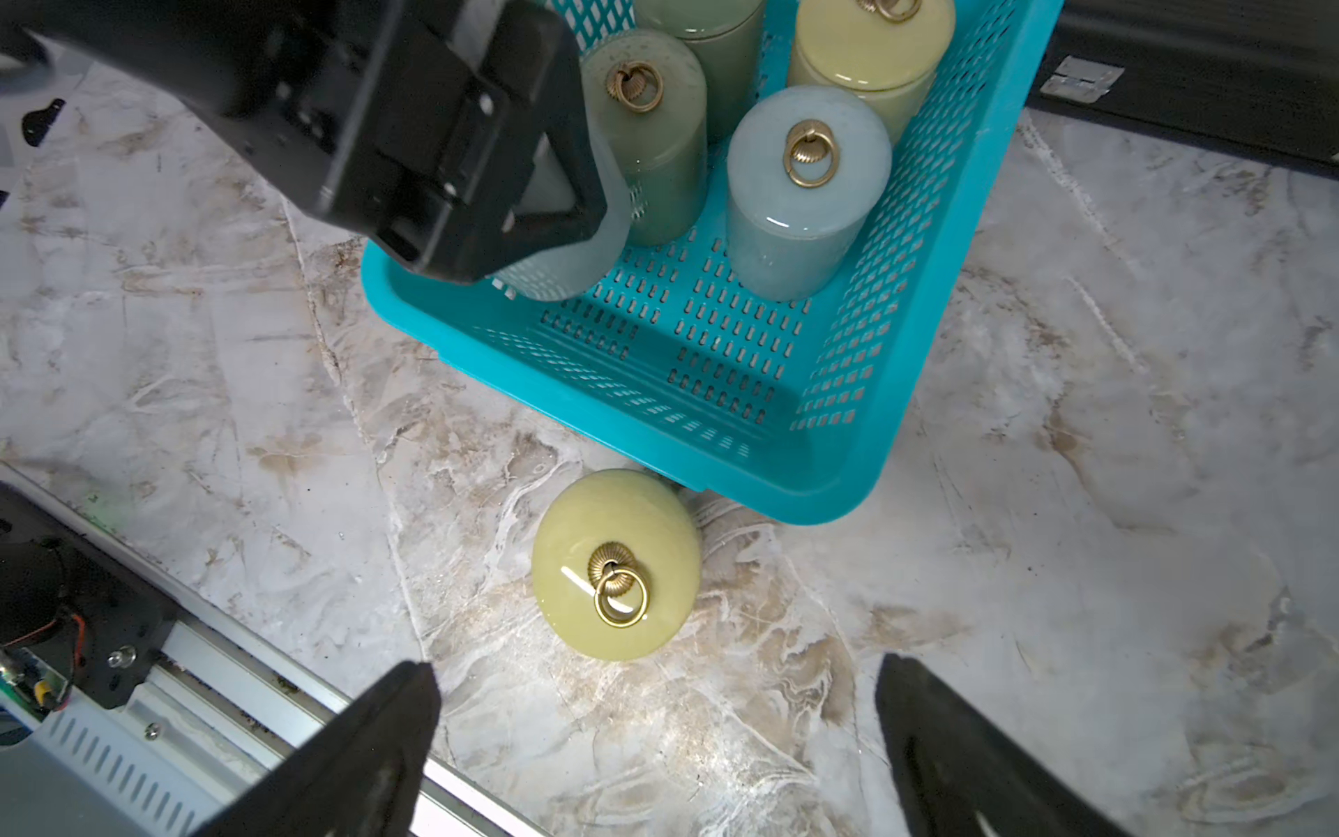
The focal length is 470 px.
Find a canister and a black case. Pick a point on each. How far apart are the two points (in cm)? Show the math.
Canister: at (811, 149), depth ~ 22.4 cm
Black case: at (1164, 47), depth ~ 26.0 cm
Gap in the image plane ~ 22.0 cm
Depth gap = 26.0 - 22.4 = 3.6 cm
Total distance = sqrt(gap in the image plane**2 + depth gap**2) = sqrt(22.0**2 + 3.6**2) = 22.3 cm
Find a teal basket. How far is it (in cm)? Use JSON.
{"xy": [750, 396], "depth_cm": 30.4}
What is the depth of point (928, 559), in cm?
28.1
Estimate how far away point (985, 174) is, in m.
0.207
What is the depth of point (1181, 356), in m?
0.283
